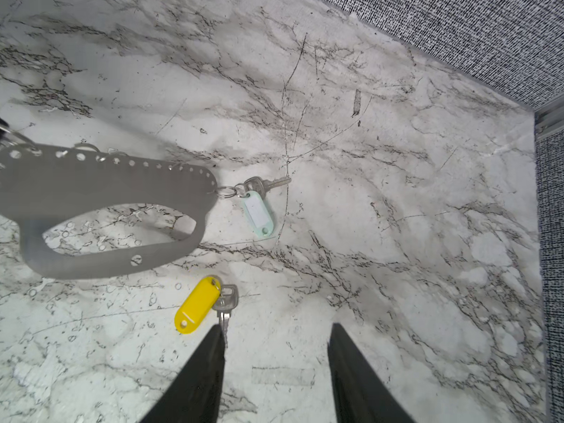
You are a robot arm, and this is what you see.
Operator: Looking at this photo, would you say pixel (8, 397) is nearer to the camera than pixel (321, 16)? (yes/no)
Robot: Yes
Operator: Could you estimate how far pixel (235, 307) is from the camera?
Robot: About 222 mm
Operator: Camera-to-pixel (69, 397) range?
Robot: About 182 mm
